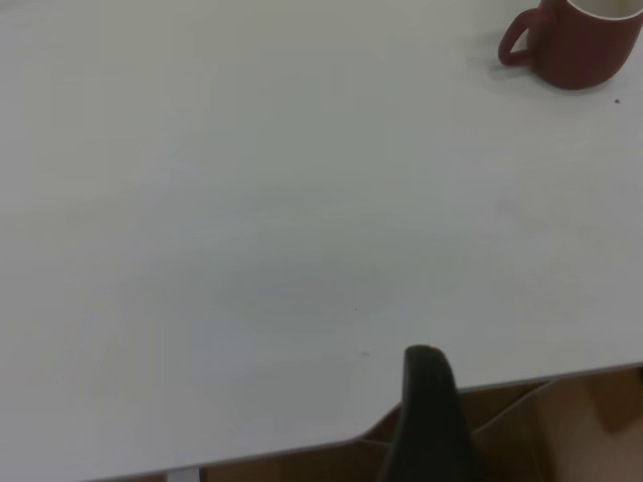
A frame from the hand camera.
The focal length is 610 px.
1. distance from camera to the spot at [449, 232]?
about 52.2cm
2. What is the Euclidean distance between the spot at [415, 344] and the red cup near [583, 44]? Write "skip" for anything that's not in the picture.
about 29.8cm
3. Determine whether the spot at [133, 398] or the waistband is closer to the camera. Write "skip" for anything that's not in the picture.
skip
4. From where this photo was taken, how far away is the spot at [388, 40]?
about 62.0cm
